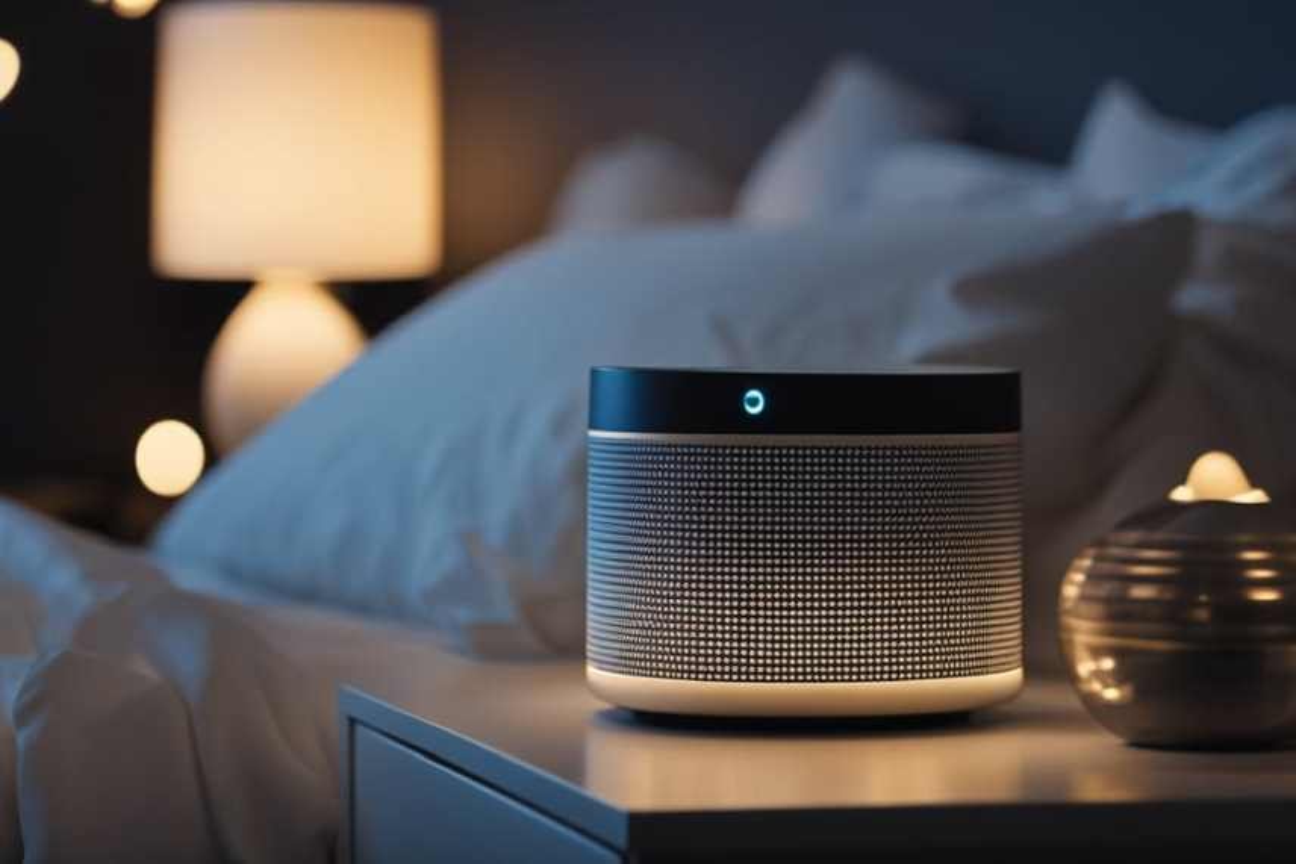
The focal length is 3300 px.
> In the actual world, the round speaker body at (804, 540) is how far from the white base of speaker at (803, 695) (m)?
Approx. 0.062 m.
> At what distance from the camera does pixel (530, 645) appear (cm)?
Approx. 163.4 cm.
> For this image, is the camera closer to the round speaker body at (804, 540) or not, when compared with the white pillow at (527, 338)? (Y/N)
Y.
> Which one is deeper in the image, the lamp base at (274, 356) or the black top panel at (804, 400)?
The lamp base.
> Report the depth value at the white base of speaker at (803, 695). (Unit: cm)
Approx. 132.1 cm.
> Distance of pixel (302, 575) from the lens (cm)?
Approx. 193.2 cm.
